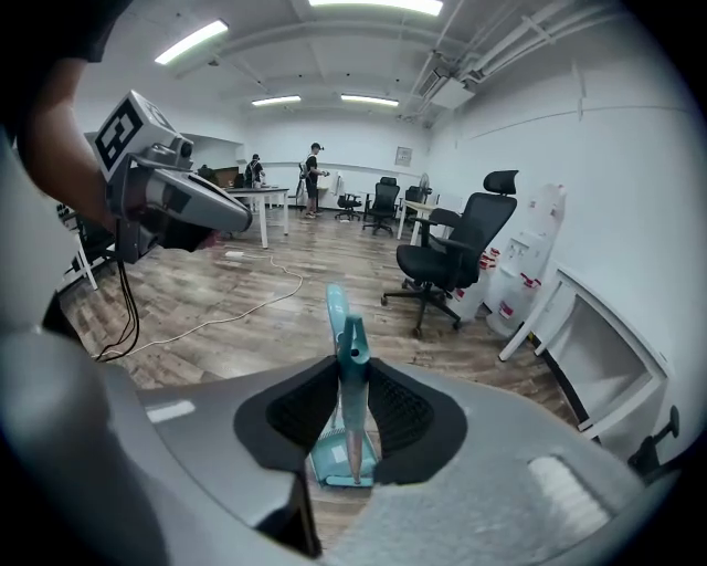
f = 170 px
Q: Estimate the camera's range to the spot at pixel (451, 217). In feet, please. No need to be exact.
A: 5ft
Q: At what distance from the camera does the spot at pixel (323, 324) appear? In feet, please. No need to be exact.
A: 4ft
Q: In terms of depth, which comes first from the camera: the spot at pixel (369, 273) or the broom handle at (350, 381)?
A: the broom handle at (350, 381)
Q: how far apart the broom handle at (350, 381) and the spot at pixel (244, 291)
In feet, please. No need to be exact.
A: 5ft
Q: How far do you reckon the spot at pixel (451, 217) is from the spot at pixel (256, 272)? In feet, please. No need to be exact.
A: 7ft
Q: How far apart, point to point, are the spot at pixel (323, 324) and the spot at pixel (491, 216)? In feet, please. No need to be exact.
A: 4ft
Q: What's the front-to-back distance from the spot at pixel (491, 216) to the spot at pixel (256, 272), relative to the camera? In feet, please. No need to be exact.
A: 2ft
